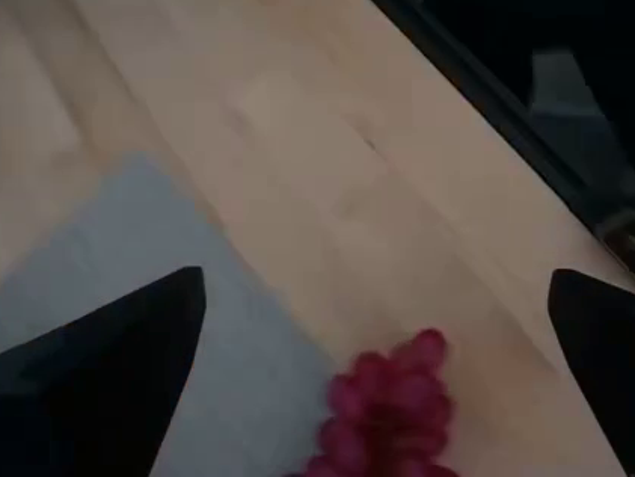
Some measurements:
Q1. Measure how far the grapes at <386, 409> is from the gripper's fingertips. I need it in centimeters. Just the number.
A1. 13.4

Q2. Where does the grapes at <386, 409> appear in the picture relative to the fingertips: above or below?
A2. below

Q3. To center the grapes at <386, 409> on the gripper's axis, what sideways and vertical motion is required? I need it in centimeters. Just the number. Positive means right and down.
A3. [1.0, 10.6]

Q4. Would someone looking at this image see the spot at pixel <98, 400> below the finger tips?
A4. yes

